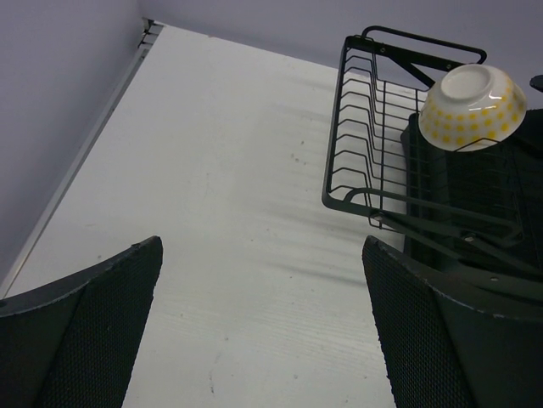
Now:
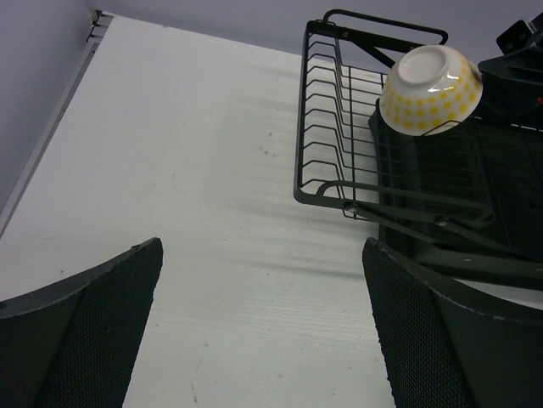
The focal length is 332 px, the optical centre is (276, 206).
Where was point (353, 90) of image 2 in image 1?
[387, 104]
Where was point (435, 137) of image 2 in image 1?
[468, 154]
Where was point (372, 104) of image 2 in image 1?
[406, 118]
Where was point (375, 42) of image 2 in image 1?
[412, 58]
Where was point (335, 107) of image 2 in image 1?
[368, 119]
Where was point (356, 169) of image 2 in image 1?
[385, 180]
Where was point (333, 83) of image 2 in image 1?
[367, 96]
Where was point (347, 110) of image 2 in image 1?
[379, 123]
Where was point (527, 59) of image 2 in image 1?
moved
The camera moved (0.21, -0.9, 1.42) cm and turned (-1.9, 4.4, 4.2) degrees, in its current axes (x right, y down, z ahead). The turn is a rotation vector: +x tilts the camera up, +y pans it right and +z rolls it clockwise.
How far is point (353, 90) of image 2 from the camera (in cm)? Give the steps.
Same point in image 1: (387, 104)
Lens distortion: small
Without the rotation = (387, 104) rotated by (1.9, -4.4, -4.2) degrees = (352, 87)
Shift in y = 87 - 90 = -3 px, too small to triangulate
Estimated depth ≈ 61.4 cm
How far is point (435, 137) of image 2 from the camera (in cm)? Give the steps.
Same point in image 1: (468, 154)
Lens distortion: small
Without the rotation = (468, 154) rotated by (1.9, -4.4, -4.2) degrees = (432, 132)
Shift in y = 132 - 137 = -5 px, too small to triangulate
Estimated depth ≈ 55.0 cm
